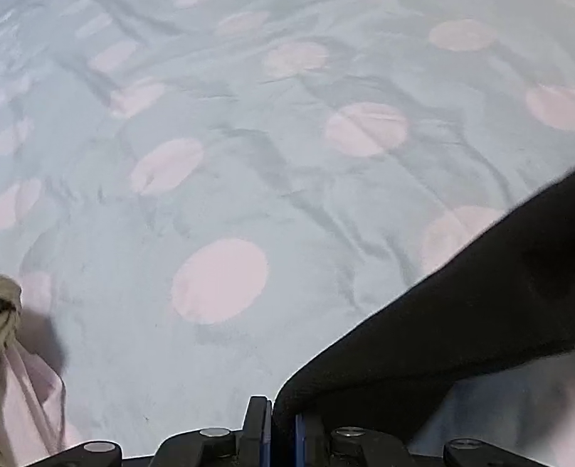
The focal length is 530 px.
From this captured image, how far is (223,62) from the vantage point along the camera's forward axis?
568 millimetres

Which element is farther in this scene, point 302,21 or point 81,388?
point 302,21

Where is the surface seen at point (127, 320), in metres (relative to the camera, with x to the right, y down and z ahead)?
(-0.116, 0.062, 0.370)

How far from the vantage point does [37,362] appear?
339 millimetres

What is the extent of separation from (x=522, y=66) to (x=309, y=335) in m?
0.334

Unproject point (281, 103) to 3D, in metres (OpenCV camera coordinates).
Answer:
(-0.006, -0.123, 0.492)

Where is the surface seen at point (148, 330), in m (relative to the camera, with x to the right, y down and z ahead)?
(-0.097, 0.067, 0.359)

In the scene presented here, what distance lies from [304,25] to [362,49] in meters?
0.097

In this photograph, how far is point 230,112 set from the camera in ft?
1.647

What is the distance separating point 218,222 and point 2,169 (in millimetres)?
327

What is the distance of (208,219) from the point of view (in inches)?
16.33

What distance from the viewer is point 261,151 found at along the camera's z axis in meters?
0.452

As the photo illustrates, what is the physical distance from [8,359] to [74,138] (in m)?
0.305

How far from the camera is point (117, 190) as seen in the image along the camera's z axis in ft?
1.536

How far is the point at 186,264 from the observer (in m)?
0.390

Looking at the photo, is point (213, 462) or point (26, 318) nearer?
point (213, 462)

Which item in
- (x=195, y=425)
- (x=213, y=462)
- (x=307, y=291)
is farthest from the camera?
(x=307, y=291)

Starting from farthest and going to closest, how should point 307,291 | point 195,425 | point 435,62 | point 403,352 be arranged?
point 435,62 > point 307,291 > point 195,425 > point 403,352

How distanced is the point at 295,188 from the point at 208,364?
6.16 inches

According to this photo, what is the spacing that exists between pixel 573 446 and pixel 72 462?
26.3 centimetres

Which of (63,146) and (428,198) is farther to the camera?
(63,146)

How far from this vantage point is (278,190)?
41.7 cm

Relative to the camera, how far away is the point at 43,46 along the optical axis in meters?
0.774
